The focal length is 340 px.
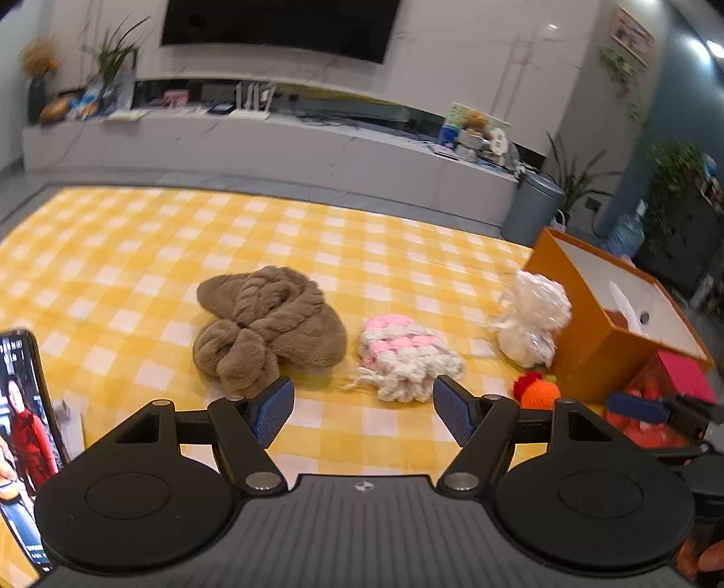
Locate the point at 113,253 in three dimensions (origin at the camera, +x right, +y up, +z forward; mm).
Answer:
(-304, 60, 326)

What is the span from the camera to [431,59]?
139.4cm

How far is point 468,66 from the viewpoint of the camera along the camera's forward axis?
4.650 ft

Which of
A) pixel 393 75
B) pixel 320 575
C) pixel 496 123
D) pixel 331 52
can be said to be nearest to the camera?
pixel 320 575

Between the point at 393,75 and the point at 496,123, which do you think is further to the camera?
the point at 496,123

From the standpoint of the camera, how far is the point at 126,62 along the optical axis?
1145mm

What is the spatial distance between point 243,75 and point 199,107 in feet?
0.918

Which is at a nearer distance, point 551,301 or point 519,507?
point 519,507

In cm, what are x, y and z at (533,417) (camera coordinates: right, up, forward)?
(5.1, -3.5, 8.8)

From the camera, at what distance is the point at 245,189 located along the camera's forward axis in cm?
143.7

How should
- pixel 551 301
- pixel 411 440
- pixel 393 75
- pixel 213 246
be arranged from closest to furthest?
pixel 411 440 → pixel 551 301 → pixel 213 246 → pixel 393 75

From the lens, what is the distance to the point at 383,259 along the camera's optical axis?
0.449 meters

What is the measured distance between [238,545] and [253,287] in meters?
0.236

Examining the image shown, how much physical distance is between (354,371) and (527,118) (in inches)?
78.57

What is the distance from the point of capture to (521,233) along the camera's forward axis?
163.2 cm

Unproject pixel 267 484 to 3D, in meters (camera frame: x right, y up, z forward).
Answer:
(-0.019, -0.037, 0.059)

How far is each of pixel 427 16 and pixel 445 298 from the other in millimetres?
1667

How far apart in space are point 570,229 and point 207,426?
2634mm

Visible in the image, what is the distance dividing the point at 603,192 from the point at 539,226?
0.471 m

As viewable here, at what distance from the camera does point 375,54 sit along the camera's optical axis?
4.284 feet

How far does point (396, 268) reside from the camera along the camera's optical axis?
0.440m

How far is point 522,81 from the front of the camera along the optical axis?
1454mm
